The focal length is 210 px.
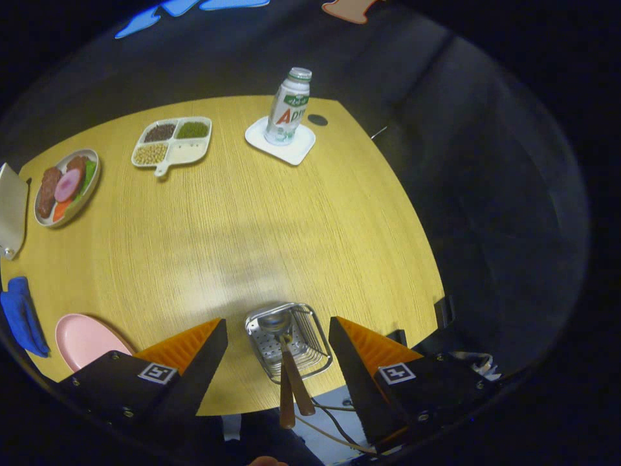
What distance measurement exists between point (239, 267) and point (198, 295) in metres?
0.078

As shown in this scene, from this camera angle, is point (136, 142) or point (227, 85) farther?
point (227, 85)

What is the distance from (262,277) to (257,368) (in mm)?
163

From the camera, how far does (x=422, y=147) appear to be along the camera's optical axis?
0.636 m

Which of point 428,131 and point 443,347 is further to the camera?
point 443,347

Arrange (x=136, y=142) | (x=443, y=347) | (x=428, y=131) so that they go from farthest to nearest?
(x=443, y=347) > (x=428, y=131) > (x=136, y=142)

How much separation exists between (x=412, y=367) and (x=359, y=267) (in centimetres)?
30.7

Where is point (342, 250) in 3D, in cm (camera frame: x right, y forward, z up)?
(5.7, 37.2, -3.6)

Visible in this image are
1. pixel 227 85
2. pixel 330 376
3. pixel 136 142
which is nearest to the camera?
pixel 330 376

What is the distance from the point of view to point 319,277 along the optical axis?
13.22 inches

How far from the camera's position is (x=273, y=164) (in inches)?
15.67

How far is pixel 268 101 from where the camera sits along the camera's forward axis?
50.0cm

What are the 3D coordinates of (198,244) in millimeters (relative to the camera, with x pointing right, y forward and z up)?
(-167, 287, -19)

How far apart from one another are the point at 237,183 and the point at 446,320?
56.5 cm

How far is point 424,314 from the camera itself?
15.25 inches

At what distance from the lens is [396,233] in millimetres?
443

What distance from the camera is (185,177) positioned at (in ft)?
1.056

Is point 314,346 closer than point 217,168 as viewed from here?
Yes

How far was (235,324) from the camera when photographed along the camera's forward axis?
26.0 cm

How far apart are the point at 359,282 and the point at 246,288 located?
0.631 ft

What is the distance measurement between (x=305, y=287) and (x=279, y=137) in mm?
337

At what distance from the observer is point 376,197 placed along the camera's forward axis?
1.522 feet

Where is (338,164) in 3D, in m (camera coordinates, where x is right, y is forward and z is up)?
(0.068, 0.464, 0.180)
